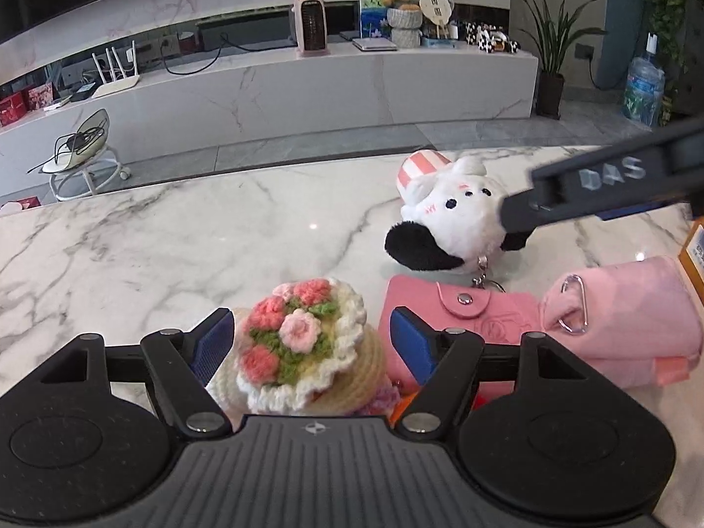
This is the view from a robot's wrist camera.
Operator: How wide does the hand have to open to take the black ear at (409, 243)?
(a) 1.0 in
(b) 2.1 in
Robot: a
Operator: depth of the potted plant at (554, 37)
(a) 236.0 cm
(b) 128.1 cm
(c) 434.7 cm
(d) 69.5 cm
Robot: b
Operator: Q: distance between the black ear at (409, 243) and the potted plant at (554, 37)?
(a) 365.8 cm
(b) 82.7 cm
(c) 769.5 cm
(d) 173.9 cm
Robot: d
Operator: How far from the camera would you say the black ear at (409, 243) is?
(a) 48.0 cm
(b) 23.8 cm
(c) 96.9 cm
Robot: b
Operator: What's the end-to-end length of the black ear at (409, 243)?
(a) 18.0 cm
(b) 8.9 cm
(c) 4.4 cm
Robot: c
